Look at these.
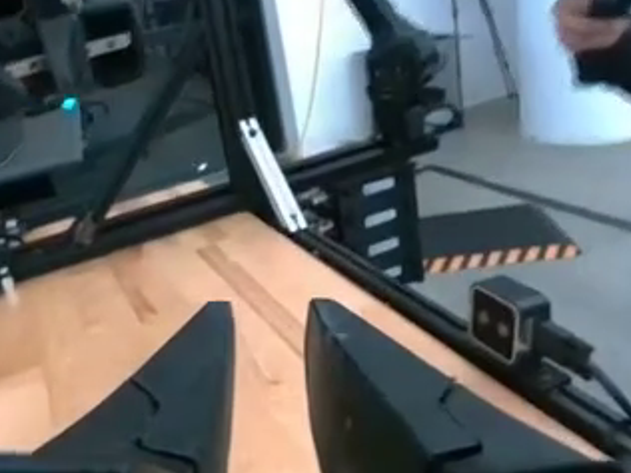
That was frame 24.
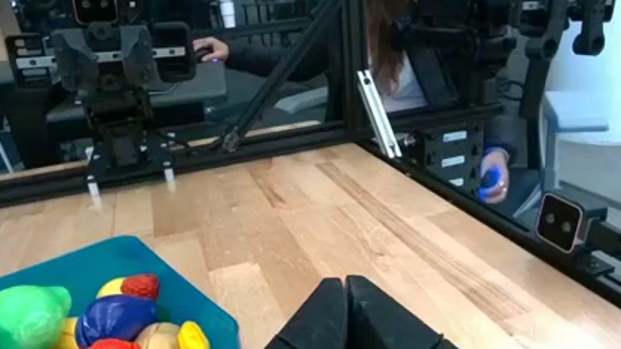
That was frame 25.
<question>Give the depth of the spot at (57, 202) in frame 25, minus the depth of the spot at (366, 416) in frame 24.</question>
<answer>57.8 cm</answer>
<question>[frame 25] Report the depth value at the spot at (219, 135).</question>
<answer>about 77.2 cm</answer>
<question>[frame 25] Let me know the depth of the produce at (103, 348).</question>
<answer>about 25.2 cm</answer>
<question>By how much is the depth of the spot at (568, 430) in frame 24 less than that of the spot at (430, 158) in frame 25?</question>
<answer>44.1 cm</answer>
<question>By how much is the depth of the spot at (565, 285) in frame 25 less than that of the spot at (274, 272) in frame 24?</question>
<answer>26.5 cm</answer>
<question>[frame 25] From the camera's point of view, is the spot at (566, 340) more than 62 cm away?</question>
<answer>no</answer>
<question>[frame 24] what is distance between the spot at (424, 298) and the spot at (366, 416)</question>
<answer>about 47.8 cm</answer>
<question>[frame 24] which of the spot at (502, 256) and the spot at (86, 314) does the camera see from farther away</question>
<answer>the spot at (502, 256)</answer>
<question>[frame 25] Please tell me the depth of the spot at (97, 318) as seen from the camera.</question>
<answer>about 28.2 cm</answer>
